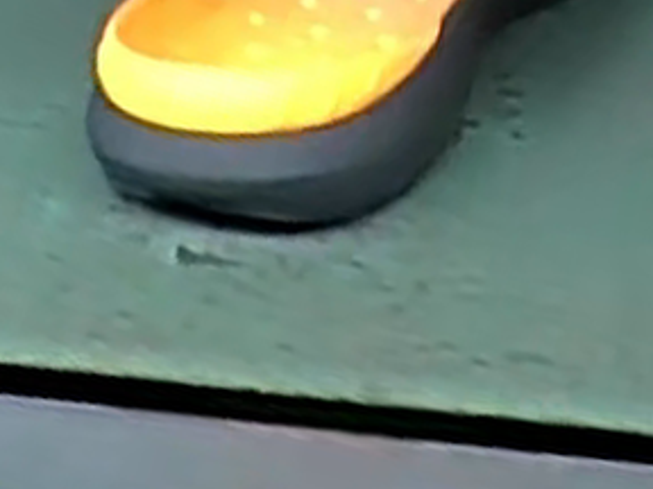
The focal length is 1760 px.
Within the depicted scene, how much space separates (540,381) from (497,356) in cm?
1.4

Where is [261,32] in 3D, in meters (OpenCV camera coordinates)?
(-0.019, -0.064, 0.527)

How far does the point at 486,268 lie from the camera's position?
0.474m

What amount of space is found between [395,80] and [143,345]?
0.321ft

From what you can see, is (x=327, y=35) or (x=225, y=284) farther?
(x=327, y=35)

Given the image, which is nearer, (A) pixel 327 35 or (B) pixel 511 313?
(B) pixel 511 313

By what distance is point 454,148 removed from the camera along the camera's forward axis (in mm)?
521

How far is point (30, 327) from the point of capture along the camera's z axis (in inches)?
18.07

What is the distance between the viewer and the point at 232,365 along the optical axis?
1.462ft

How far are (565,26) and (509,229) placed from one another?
11.9 cm

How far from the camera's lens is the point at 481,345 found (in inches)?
17.57

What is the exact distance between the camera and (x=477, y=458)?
1.321ft

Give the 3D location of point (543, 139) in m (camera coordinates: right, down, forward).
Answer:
(0.065, -0.032, 0.527)

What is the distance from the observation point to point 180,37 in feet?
1.698

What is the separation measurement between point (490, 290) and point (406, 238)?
32 mm

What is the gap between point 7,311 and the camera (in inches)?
18.34

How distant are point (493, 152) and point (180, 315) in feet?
0.380

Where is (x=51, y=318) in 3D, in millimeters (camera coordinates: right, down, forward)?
(-72, 19, 462)

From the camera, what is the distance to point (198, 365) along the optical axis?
1.464 feet

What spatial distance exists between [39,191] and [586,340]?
0.543 ft
